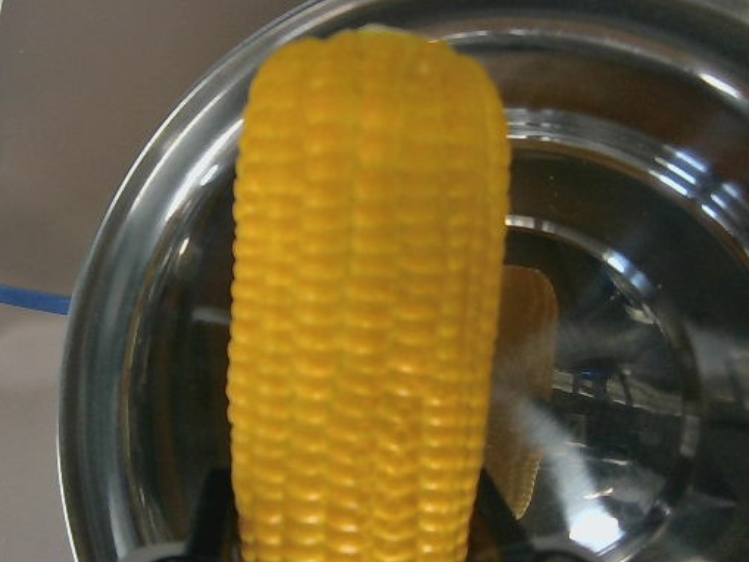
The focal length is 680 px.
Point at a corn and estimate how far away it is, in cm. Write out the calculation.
Location: (374, 178)
Edge pixels: (233, 318), (495, 327)
Apparent span = √((495 - 233)² + (327 - 318)²) = 262 px
Actual span ≈ 4.9 cm
Depth = focal length · actual span / apparent span = 680 · 4.9 / 262 = 12.7 cm
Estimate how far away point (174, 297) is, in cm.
23.4
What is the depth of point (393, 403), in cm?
12.2
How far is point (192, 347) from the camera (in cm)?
24.6
